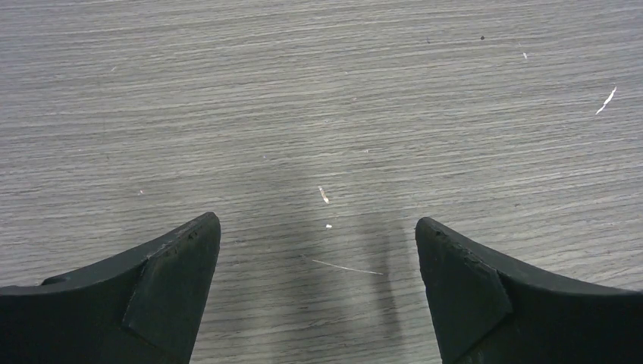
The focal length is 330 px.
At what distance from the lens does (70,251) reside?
0.170m

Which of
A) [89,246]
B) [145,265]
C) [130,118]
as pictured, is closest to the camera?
[145,265]

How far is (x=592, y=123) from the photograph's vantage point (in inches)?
7.76

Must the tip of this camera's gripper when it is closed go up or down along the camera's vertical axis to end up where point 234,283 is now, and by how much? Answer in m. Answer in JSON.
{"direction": "down", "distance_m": 0.033}

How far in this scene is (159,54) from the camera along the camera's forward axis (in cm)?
20.8

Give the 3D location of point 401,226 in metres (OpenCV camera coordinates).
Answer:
(0.043, 0.023, 0.176)

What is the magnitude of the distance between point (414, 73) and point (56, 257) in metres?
0.227

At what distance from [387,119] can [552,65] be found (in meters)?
0.117

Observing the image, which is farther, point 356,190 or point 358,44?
point 358,44

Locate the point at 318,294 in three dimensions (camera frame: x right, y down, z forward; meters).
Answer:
(-0.002, 0.056, 0.165)

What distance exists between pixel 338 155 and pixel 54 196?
159mm

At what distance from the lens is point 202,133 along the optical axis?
7.55 inches

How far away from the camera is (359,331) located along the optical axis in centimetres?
16.0

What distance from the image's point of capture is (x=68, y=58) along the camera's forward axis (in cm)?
20.6

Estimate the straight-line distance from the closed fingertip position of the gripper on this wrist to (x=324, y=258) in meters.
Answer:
0.030

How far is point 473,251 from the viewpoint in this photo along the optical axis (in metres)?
0.099

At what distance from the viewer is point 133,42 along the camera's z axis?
0.211 m

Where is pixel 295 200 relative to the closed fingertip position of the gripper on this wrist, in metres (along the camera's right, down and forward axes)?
(-0.012, -0.009, 0.030)

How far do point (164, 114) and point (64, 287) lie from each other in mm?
150

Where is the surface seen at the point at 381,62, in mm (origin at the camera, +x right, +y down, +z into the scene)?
(38, -77, 208)

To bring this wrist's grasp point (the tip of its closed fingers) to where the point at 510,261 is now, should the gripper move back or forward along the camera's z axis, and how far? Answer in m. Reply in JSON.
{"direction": "back", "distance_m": 0.057}

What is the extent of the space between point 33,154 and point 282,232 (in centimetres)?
15.1

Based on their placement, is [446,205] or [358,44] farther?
[358,44]

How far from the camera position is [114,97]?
198 mm

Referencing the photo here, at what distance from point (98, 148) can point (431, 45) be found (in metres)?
0.215

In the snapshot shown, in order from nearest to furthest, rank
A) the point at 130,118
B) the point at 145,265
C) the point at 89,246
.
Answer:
the point at 145,265, the point at 89,246, the point at 130,118

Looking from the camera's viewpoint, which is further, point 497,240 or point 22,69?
point 22,69
